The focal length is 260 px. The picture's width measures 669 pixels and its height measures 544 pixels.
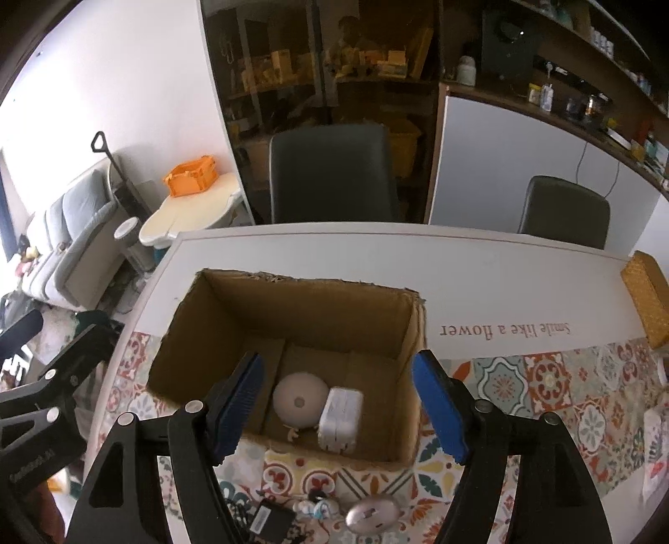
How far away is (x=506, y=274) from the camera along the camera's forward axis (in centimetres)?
41.8

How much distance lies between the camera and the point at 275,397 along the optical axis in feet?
0.941

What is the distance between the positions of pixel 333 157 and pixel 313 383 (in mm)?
656

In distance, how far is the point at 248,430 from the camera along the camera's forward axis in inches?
11.04

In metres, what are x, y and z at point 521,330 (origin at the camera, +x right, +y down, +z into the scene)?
(0.301, 0.070, 0.344)

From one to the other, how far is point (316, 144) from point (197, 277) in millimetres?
618

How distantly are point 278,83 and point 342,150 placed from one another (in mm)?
462

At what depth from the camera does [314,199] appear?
0.778 m

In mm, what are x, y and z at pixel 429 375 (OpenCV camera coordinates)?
(36, 35, 94)

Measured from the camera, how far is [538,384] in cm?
28.3

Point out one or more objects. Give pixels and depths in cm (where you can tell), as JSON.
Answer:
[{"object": "grey computer mouse", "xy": [372, 513]}, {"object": "round pink deer-shaped gadget", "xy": [299, 400], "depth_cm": 27.8}, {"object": "patterned tablecloth", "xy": [544, 377], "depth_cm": 28.7}, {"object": "white square charger", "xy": [341, 416]}, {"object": "open cardboard box", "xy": [234, 327], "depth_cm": 33.3}, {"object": "black adapter", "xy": [270, 519]}]

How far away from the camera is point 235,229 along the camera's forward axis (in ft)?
1.827

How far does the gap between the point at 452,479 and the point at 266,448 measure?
9.31 inches

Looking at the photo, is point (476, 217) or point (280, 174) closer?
point (280, 174)

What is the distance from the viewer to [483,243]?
0.474 m

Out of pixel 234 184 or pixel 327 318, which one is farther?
pixel 234 184

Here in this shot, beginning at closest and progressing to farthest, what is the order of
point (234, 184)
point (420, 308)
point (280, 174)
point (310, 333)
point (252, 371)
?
point (252, 371) → point (420, 308) → point (310, 333) → point (280, 174) → point (234, 184)

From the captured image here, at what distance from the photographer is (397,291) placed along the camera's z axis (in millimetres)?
223
